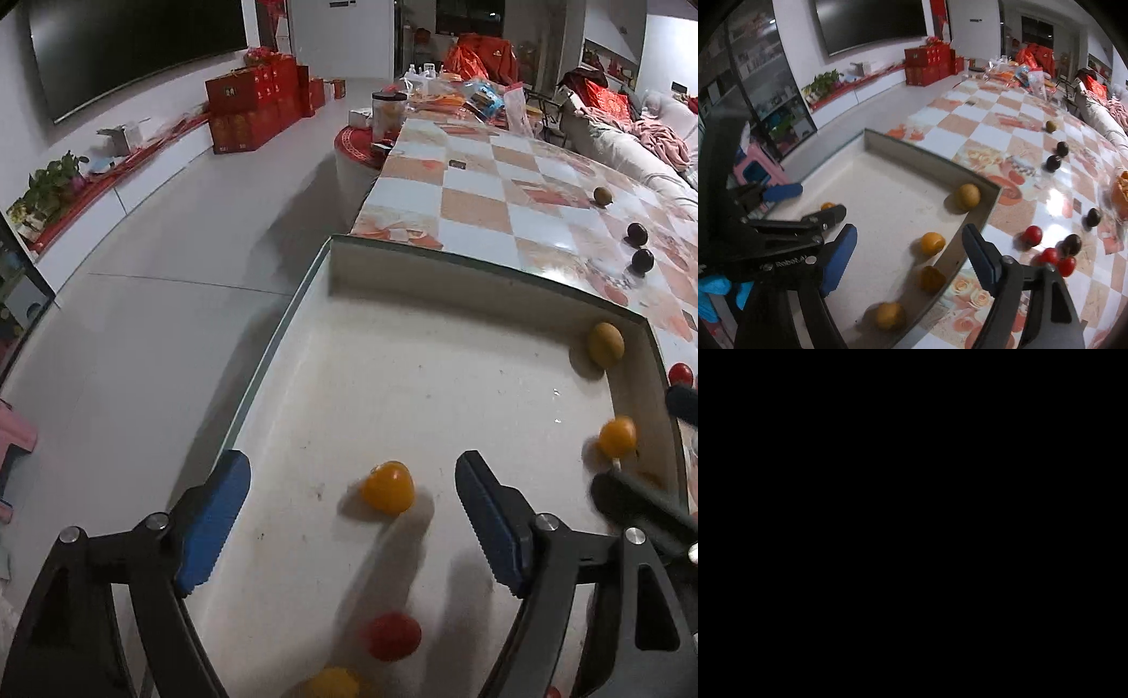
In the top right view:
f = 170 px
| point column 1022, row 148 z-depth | 222 millimetres |
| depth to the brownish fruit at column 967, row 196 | 157 millimetres |
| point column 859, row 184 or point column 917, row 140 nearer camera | point column 859, row 184 |
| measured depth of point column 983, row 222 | 144 millimetres |
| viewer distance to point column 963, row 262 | 107 millimetres |
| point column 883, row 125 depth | 1346 millimetres |
